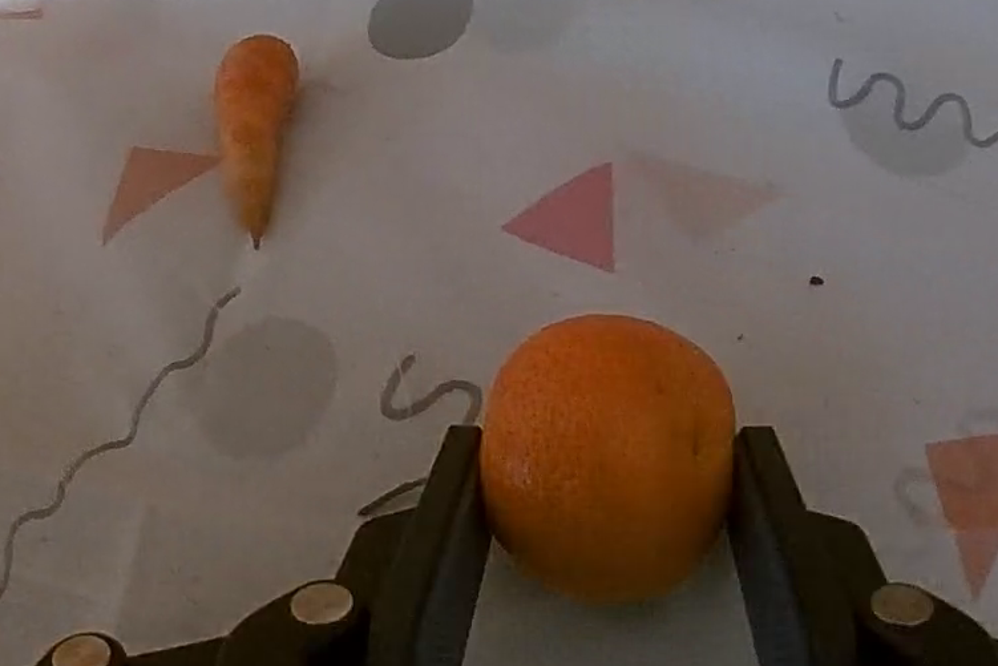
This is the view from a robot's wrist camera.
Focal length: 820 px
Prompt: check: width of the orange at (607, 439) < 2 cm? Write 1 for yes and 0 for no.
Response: 0

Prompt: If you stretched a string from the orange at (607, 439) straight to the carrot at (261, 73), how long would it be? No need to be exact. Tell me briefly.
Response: Around 14 cm.

